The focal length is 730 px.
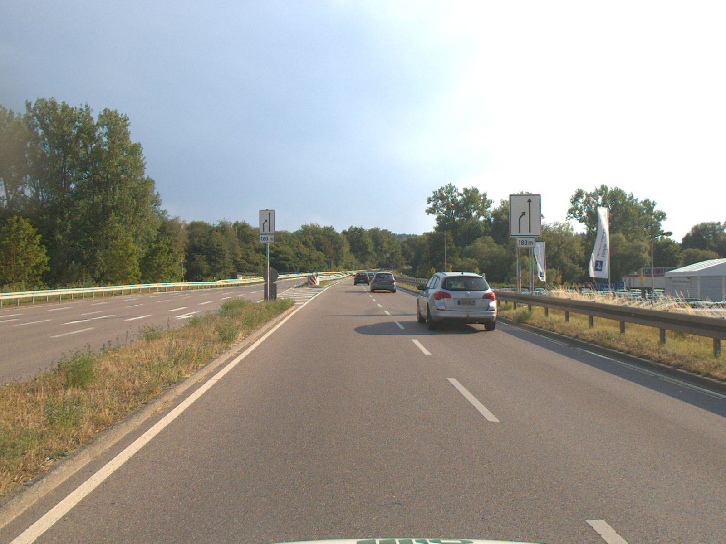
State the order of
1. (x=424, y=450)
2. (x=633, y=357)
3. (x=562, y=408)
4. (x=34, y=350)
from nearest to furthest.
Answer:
1. (x=424, y=450)
2. (x=562, y=408)
3. (x=633, y=357)
4. (x=34, y=350)

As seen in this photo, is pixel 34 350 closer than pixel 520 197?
Yes

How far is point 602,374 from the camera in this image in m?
11.1

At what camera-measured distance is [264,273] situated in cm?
2976

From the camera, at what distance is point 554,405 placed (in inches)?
332

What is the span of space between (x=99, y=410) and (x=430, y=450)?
322 centimetres

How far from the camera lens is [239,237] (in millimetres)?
28445

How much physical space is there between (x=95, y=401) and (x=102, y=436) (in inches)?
41.4

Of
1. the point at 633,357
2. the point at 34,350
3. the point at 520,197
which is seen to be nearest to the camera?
the point at 633,357

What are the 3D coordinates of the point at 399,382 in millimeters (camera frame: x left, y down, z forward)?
(-494, 1459, 10096)

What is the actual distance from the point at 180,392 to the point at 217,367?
8.13ft

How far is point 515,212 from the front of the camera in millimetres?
28714

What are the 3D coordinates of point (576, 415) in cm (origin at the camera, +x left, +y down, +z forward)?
(-232, 148, 793)

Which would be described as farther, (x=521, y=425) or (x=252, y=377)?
(x=252, y=377)

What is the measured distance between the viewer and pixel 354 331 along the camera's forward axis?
60.8ft

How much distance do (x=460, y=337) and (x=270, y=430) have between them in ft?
35.1

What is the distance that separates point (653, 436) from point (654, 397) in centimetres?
228

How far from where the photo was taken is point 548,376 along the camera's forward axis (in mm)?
10737

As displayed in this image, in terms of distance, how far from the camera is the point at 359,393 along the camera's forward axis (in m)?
9.24

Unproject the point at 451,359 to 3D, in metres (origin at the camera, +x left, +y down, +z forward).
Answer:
(-1.56, 1.46, 12.85)

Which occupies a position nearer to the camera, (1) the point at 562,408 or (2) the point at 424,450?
(2) the point at 424,450

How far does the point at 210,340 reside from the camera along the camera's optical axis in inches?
538

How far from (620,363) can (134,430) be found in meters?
8.61
